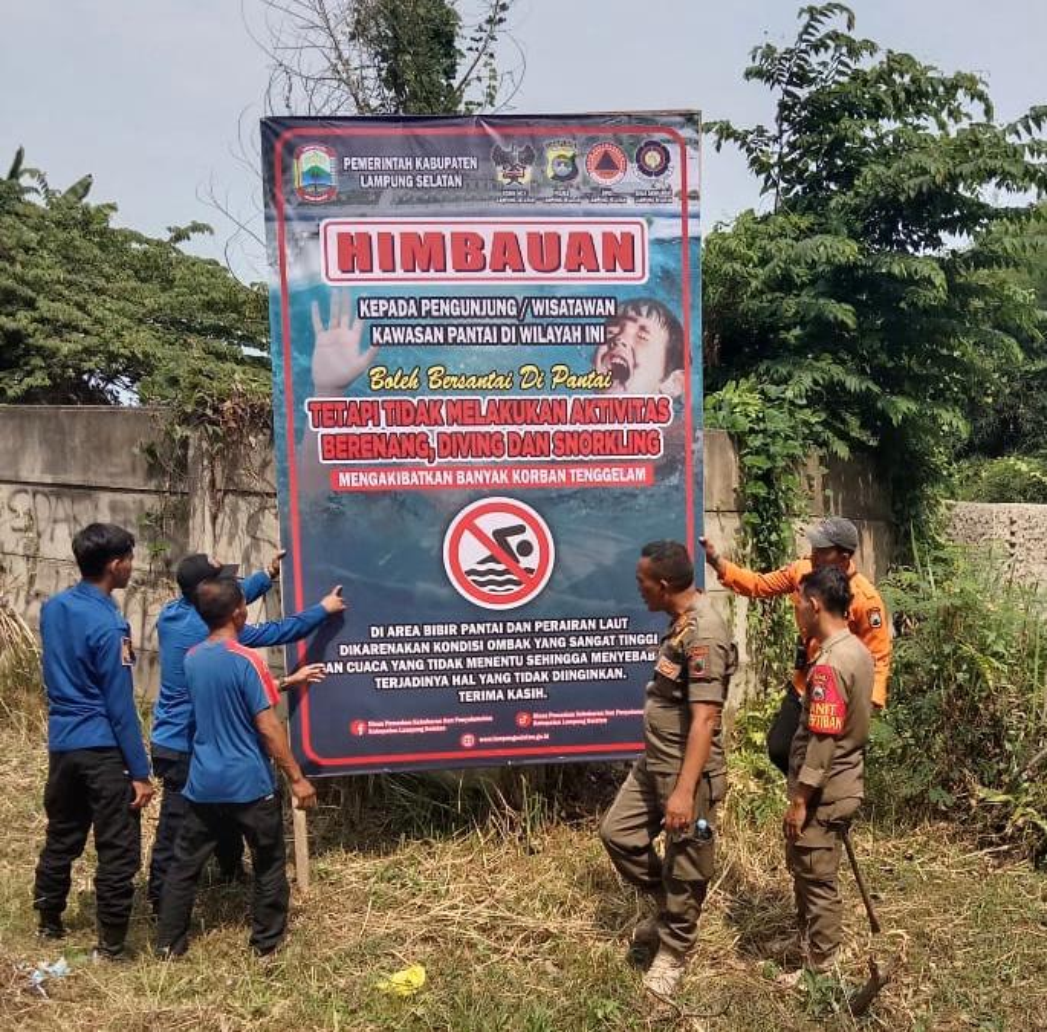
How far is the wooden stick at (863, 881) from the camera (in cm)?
344.9
